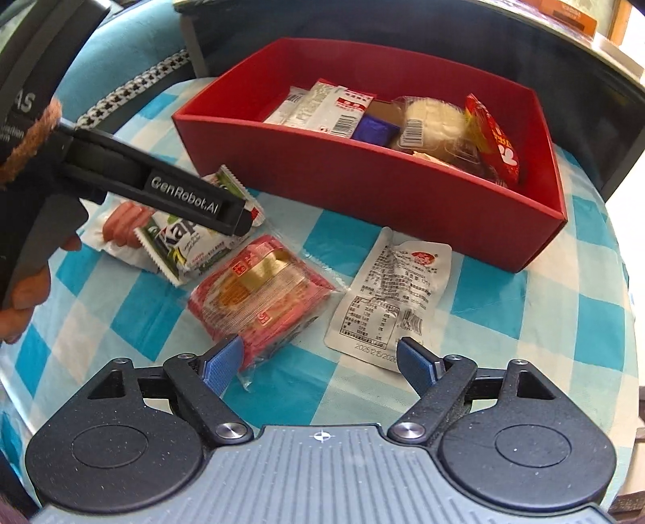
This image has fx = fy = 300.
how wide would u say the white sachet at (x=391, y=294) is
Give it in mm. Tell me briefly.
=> Just about 55mm.
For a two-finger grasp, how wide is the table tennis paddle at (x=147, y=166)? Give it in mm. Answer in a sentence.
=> I can't tell, because I don't see any table tennis paddle.
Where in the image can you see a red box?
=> (x=363, y=182)
